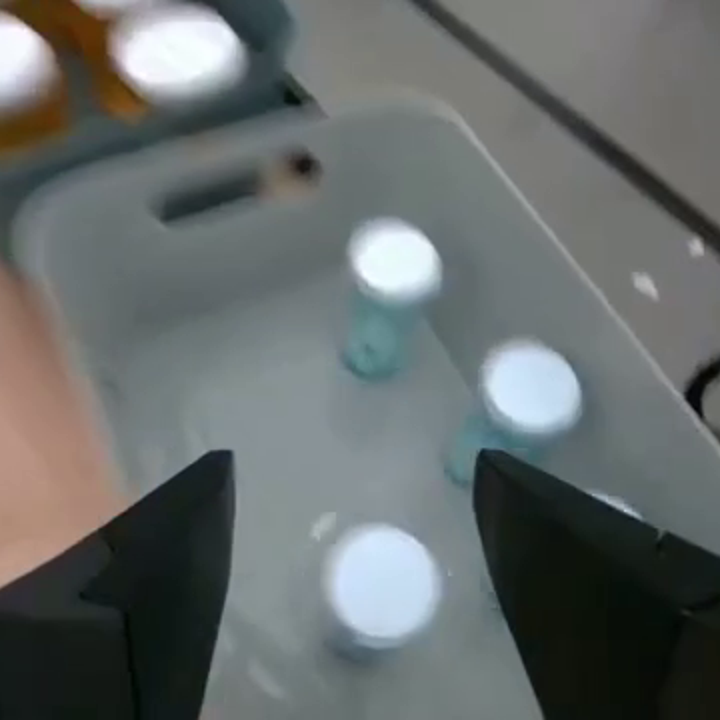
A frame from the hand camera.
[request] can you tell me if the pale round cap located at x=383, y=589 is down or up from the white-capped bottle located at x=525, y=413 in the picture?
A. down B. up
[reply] A
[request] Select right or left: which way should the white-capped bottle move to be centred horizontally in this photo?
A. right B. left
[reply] B
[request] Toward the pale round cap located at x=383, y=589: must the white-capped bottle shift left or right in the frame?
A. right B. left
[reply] B
